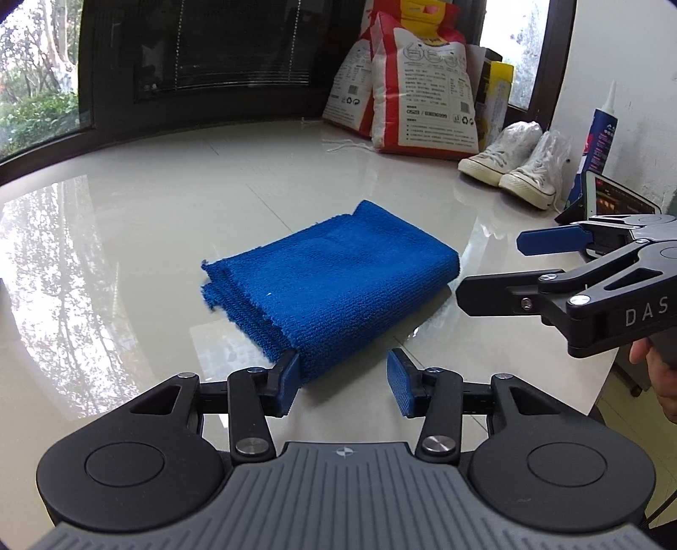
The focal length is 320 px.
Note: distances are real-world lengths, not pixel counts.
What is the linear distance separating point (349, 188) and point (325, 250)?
0.192 m

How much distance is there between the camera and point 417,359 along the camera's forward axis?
0.633ft

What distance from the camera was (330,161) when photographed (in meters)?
0.504

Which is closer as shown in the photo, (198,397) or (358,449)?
(358,449)

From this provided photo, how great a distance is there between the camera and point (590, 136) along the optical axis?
39.5cm

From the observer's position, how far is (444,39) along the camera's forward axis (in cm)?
53.8

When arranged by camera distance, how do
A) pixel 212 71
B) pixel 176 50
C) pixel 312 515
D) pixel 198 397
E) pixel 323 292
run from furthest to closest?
pixel 212 71, pixel 176 50, pixel 323 292, pixel 198 397, pixel 312 515

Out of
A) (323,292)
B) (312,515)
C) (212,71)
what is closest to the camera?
(312,515)

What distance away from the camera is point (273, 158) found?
1.615 ft

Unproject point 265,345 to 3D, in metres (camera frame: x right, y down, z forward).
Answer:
(-0.048, 0.039, 0.182)

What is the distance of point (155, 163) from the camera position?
451 mm

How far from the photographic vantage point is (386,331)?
20.9 cm

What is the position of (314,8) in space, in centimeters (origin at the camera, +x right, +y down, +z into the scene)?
(-9.1, -75.5, 64.5)

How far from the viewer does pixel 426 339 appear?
208 millimetres

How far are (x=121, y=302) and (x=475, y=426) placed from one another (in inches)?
10.06

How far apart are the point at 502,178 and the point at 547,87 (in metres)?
0.340

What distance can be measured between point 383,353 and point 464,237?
8.13 inches

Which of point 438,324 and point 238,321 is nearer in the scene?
point 238,321

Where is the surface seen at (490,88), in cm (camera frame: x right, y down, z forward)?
(31.2, -41.4, 55.0)

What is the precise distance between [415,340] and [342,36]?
90.3 centimetres

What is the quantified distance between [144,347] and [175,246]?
0.398 ft

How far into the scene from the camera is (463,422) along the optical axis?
157 millimetres

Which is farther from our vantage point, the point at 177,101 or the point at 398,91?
the point at 177,101
